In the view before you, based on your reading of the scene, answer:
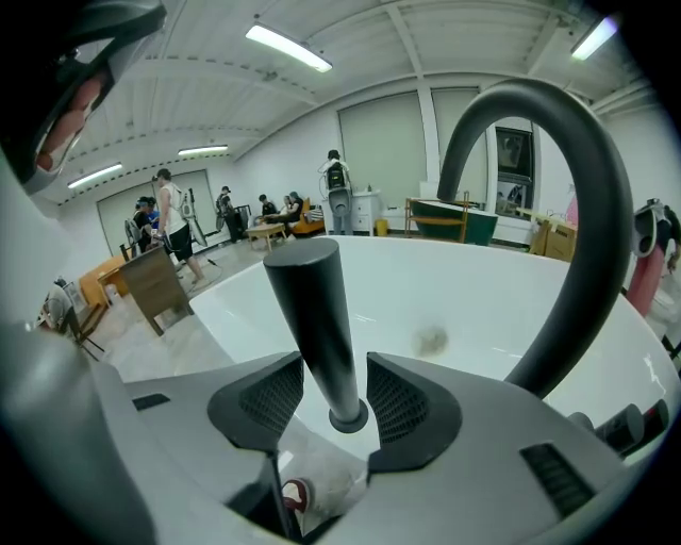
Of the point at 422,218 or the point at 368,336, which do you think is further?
the point at 422,218

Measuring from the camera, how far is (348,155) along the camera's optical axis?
8.727ft

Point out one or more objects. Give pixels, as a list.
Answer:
- black arched spout (597, 213)

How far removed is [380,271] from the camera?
0.691 metres

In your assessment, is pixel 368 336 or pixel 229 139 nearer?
pixel 368 336

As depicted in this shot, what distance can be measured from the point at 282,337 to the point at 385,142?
315.7 cm

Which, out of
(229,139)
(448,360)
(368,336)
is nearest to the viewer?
(448,360)

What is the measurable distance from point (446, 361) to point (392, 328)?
0.271 meters

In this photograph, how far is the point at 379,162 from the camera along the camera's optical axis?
2.475 metres

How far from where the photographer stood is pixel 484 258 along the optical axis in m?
0.469

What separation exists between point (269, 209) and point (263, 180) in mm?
859

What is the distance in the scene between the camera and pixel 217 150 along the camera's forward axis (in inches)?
126.11

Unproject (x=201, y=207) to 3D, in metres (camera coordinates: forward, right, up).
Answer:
(3.686, -4.074, 1.922)

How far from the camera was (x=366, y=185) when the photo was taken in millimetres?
2776

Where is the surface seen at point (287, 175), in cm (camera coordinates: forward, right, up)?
(333.1, -121.9, 226.8)

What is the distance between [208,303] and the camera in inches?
15.99

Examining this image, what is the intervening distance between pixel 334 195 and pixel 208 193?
4355mm

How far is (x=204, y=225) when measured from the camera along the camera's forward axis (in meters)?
3.885
